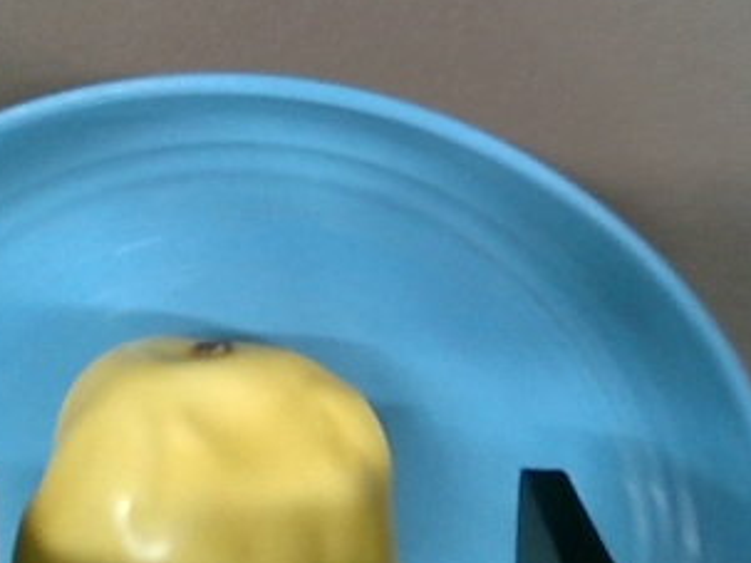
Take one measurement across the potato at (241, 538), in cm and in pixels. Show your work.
Real size ≈ 5.7 cm
Endpoints: (21, 538), (392, 538)
Size in pixels = 392 - 21 = 371 px
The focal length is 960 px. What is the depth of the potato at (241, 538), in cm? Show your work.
Distance from the camera = focal length * real size / size in pixels = 960 * 5.7 / 371 = 14.7 cm
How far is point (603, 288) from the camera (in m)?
0.170
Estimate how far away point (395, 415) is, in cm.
18.0
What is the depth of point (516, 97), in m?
0.173
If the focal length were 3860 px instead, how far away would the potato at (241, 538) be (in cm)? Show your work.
Distance from the camera = focal length * real size / size in pixels = 3860 * 5.7 / 371 = 59.3 cm
